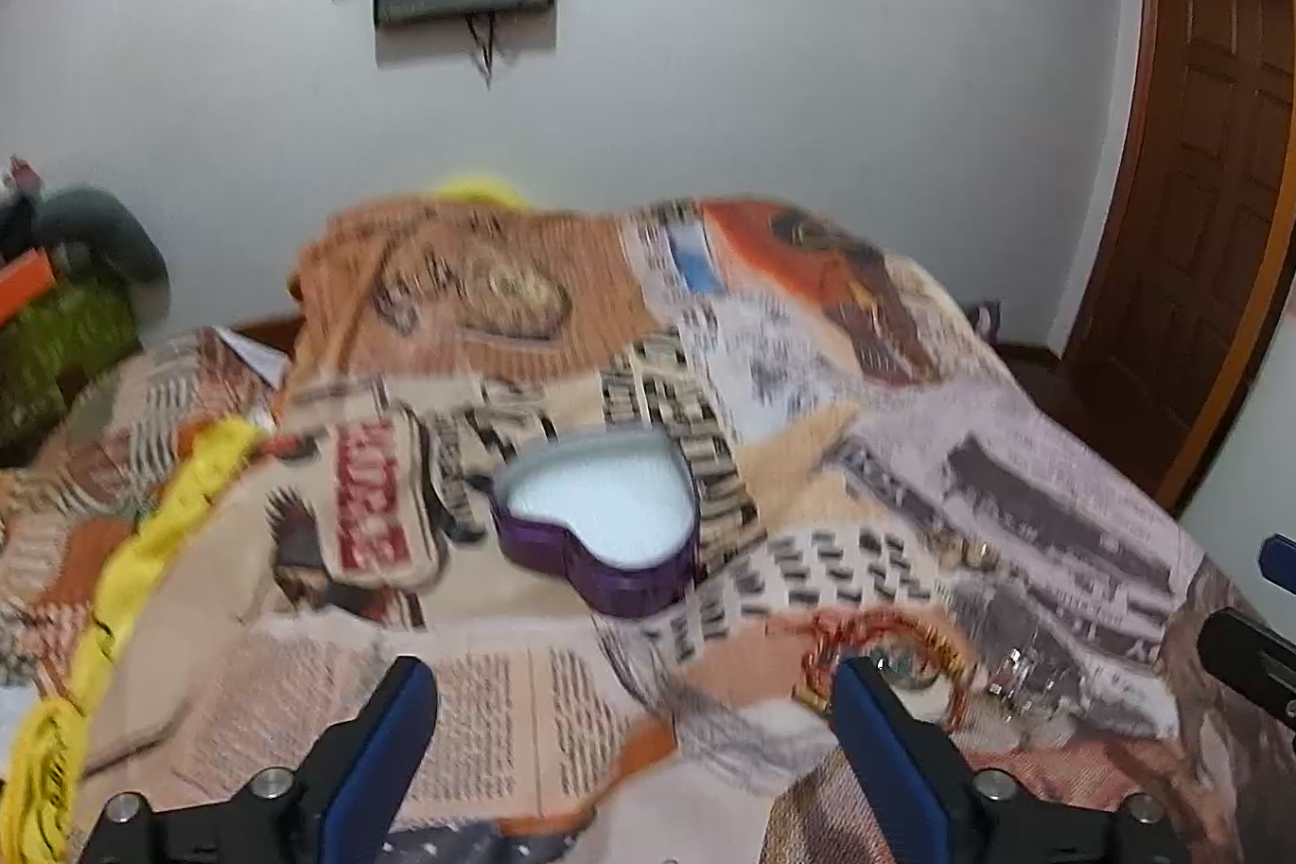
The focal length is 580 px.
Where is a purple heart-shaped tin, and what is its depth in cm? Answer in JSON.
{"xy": [600, 522], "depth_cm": 26.8}
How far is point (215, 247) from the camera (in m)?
1.11
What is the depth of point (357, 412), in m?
0.47
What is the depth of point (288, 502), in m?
0.28
